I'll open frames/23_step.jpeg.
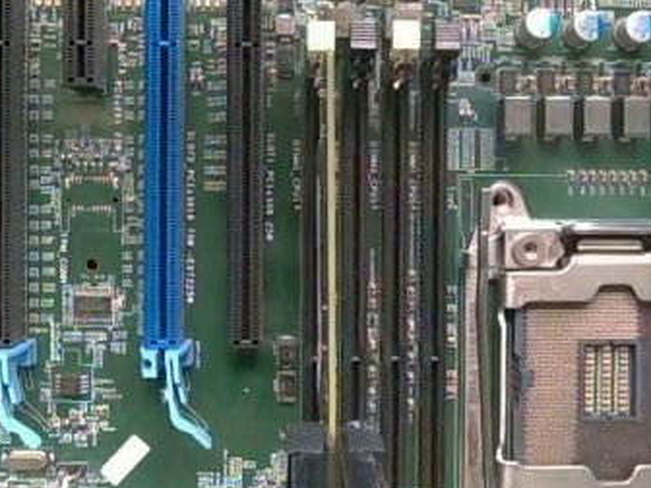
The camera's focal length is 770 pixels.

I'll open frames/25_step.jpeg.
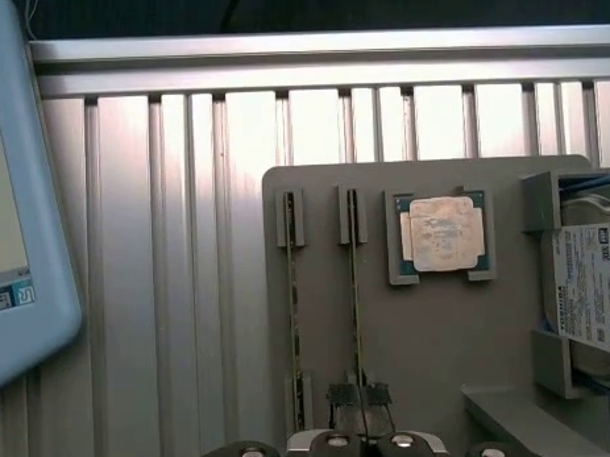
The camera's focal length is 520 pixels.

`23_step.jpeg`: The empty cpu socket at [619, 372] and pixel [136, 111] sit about 14 cm from each other.
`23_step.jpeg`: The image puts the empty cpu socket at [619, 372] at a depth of 21 cm.
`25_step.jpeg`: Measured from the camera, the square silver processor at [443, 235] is 30 cm away.
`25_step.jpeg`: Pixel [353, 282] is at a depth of 31 cm.
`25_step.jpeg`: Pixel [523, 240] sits 32 cm from the camera.
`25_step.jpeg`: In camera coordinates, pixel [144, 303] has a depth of 32 cm.
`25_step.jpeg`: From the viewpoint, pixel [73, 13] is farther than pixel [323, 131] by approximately 85 cm.
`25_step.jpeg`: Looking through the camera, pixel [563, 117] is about 33 cm away.
